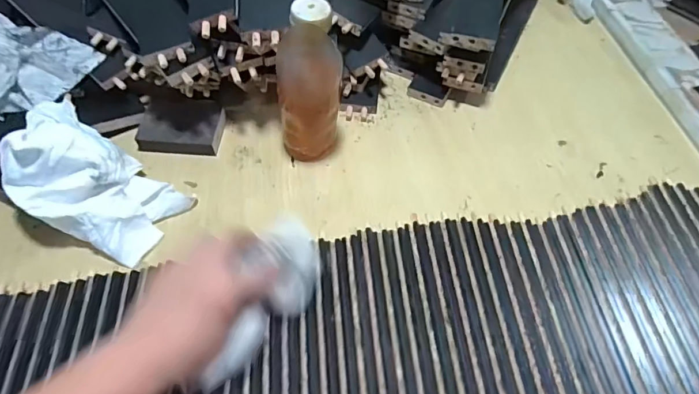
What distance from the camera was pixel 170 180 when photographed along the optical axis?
0.585 meters

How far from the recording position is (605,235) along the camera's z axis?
484 millimetres

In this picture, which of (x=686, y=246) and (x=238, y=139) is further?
(x=238, y=139)

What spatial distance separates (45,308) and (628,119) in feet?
2.415

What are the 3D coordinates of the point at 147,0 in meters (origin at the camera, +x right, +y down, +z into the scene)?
(-0.253, -0.247, 0.585)

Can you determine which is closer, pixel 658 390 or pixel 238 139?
pixel 658 390

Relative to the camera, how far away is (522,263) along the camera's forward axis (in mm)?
464

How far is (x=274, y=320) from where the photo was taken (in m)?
0.426

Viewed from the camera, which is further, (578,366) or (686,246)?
(686,246)

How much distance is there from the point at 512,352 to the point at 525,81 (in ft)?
1.420

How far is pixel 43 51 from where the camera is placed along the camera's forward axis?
59.4 centimetres

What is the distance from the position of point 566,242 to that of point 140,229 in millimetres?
465

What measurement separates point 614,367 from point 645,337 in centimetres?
4.6

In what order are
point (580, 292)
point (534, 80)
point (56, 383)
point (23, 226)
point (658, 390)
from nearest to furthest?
point (56, 383) → point (658, 390) → point (580, 292) → point (23, 226) → point (534, 80)

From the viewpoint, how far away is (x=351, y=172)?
58.9 centimetres

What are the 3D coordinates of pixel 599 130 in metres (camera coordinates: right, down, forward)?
(0.346, -0.092, 0.631)

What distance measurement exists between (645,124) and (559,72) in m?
0.142

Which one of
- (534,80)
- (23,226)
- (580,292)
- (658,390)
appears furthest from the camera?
(534,80)

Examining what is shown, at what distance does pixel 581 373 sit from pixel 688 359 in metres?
0.100

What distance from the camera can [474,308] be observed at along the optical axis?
17.26 inches

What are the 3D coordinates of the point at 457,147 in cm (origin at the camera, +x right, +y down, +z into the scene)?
(14.5, -6.5, 61.1)

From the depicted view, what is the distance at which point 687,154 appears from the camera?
1.983 feet

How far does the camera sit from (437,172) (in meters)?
0.590
